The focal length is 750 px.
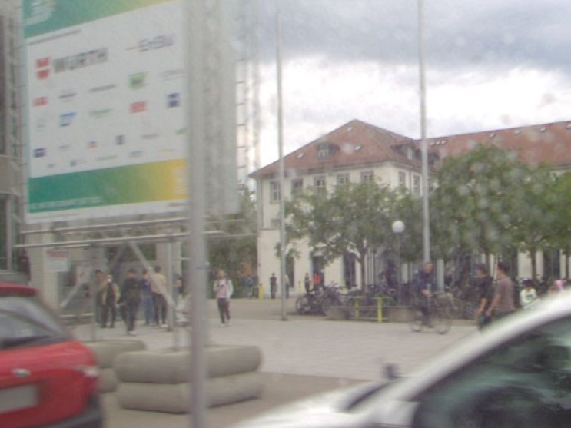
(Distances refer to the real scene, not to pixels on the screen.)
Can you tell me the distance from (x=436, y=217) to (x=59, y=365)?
23701 millimetres

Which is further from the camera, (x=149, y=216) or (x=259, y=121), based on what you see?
(x=149, y=216)

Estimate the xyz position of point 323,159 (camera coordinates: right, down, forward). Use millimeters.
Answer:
(3701, -4854, 71035)

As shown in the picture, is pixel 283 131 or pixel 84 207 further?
pixel 283 131

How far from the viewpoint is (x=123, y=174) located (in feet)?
30.7

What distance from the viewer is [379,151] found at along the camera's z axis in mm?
67577

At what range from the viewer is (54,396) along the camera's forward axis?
492 cm

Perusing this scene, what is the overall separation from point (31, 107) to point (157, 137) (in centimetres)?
231

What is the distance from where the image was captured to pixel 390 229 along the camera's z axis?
2908 centimetres

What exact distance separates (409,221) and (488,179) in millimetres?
3270

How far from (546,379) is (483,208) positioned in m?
24.3

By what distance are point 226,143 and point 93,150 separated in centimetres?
172

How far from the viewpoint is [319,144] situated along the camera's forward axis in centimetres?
7092

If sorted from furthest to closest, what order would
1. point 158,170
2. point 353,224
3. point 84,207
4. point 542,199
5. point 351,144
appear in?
point 351,144, point 353,224, point 542,199, point 84,207, point 158,170

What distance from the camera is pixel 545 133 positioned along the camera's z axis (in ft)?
250

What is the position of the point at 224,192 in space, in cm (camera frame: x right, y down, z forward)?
(-65, -22, 853)

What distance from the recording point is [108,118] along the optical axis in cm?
956

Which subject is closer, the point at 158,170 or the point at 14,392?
the point at 14,392

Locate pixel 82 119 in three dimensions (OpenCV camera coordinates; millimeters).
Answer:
(-2485, -1105, 9816)

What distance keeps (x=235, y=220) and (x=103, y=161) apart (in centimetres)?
184

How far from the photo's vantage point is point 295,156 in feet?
243

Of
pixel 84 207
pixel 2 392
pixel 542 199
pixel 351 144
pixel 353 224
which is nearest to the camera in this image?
pixel 2 392

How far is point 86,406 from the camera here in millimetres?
5105
